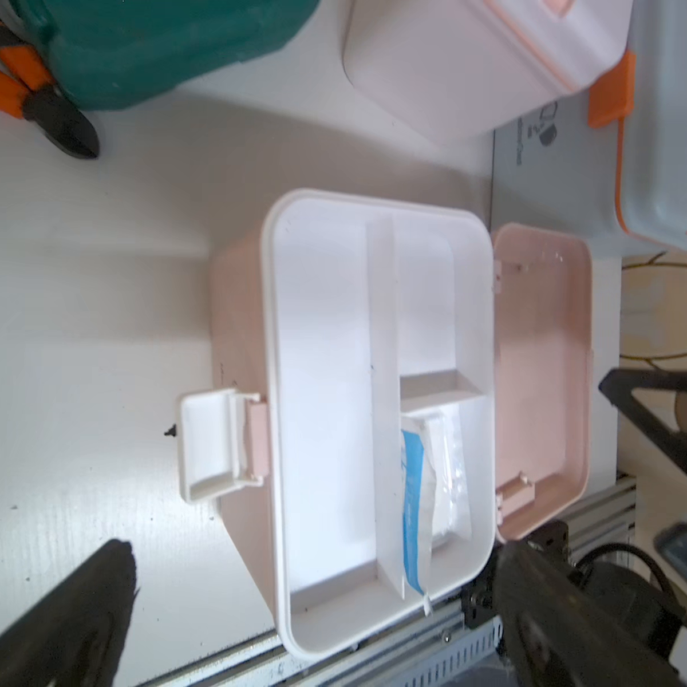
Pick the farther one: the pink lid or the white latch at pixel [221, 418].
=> the pink lid
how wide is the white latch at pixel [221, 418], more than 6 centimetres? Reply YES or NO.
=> NO
